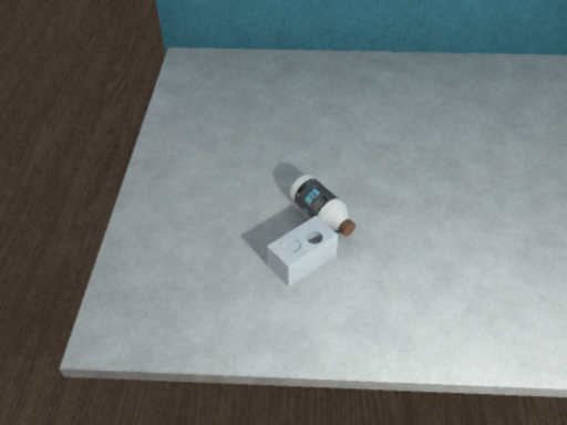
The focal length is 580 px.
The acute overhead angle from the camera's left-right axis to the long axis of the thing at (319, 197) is 53 degrees.
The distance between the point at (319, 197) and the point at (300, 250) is 13.0 cm.
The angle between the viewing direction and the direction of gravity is 43 degrees.
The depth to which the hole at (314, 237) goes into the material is 2.4 cm.
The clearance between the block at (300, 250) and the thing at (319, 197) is 1.2 cm.
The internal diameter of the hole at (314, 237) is 2.9 cm.
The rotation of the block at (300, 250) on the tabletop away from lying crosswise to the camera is 39 degrees.
